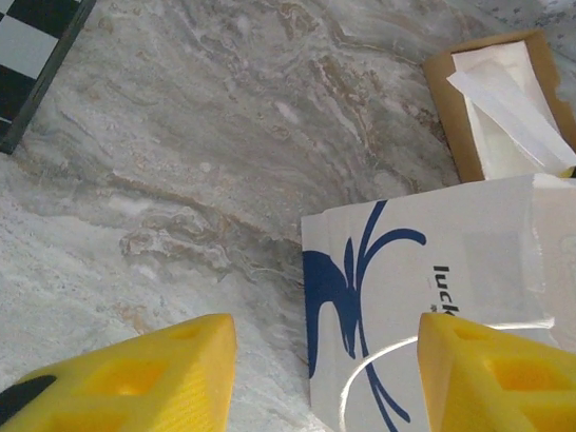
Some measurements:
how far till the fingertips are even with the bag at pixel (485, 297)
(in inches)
Close to 4.3 in.
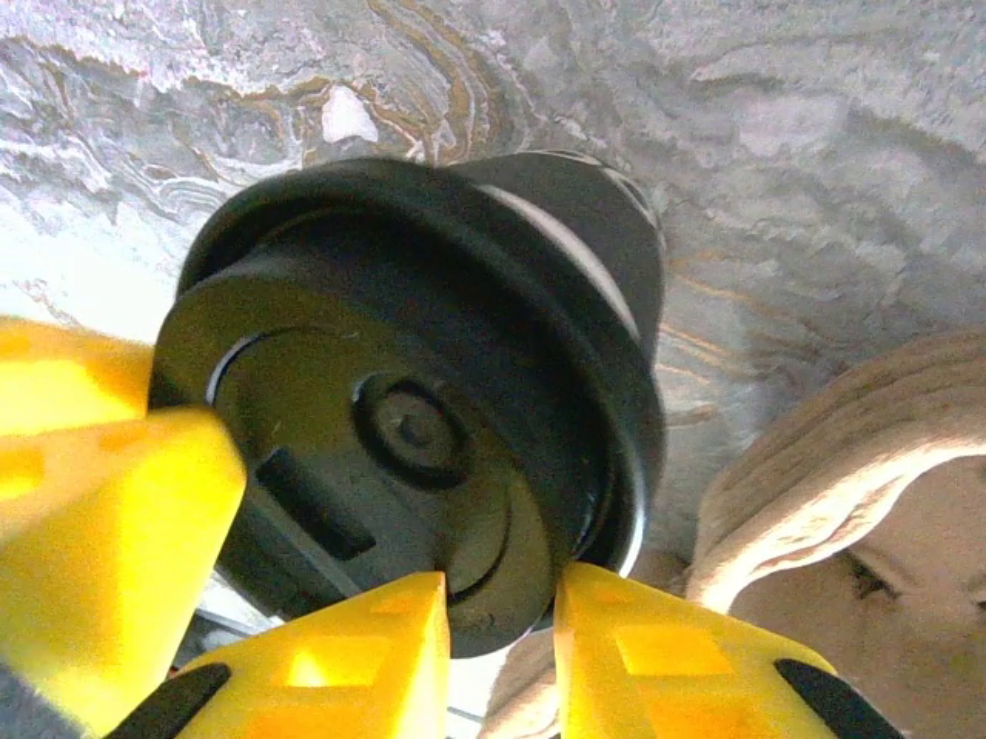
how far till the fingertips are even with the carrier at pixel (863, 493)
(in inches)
Close to 0.9 in.
